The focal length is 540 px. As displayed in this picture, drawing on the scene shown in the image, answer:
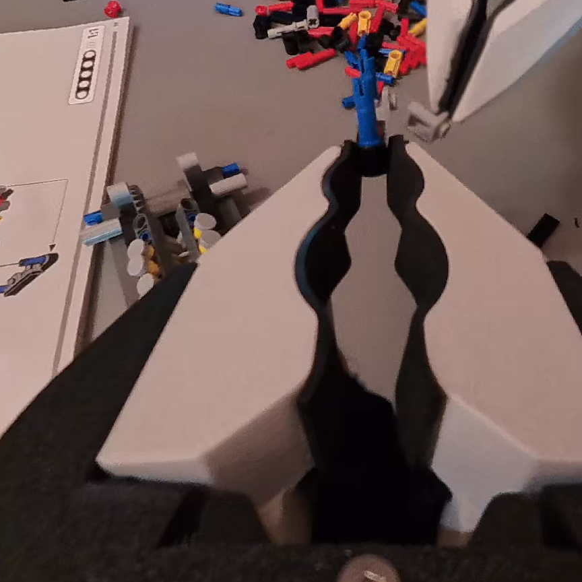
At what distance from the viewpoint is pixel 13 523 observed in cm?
6.8

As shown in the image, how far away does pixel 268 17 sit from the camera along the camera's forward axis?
310mm

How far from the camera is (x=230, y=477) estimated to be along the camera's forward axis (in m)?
0.069

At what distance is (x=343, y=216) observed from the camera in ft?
0.379

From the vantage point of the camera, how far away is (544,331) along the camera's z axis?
7.9 cm

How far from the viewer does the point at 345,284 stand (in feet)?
0.768

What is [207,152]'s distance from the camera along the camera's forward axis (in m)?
0.278
